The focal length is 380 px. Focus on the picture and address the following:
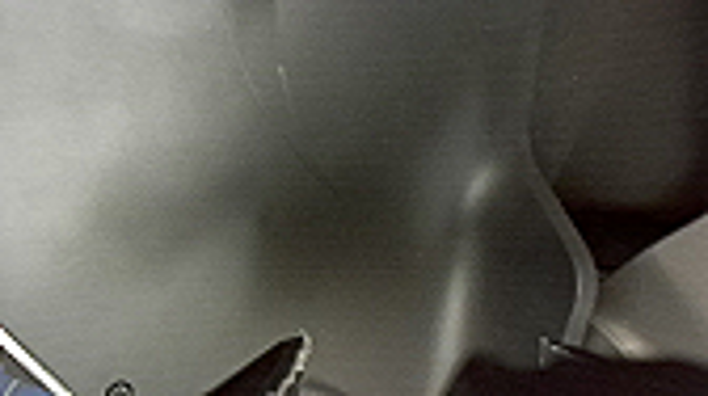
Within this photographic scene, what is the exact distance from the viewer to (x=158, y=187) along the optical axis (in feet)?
0.446

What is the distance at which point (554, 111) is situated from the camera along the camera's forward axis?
217 mm

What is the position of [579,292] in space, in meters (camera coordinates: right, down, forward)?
(0.090, 0.033, 0.147)

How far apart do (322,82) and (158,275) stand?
9.7 cm

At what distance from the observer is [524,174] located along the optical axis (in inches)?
6.70

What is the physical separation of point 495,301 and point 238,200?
120mm

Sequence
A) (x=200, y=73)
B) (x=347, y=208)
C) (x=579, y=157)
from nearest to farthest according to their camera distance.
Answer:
(x=200, y=73) < (x=347, y=208) < (x=579, y=157)

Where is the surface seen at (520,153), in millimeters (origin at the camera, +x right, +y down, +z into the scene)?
(80, -25, 176)

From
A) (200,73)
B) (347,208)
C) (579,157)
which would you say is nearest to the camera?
(200,73)

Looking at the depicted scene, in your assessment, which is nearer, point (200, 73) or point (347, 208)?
point (200, 73)

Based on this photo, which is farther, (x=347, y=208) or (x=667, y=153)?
(x=667, y=153)

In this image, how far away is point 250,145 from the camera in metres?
0.143

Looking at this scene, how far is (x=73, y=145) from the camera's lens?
0.125 m

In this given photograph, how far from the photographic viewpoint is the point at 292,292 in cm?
15.8

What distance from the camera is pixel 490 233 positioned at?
0.170 m

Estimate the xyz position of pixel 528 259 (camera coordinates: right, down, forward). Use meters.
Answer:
(0.077, 0.022, 0.161)

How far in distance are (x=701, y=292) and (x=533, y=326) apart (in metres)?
0.058

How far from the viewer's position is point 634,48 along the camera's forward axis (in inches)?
9.01

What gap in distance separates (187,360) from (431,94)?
14.8cm

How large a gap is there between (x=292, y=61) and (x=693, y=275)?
0.166m

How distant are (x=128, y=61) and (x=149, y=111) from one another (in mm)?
17

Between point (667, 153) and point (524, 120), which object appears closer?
point (524, 120)

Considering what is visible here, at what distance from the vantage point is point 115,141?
129mm
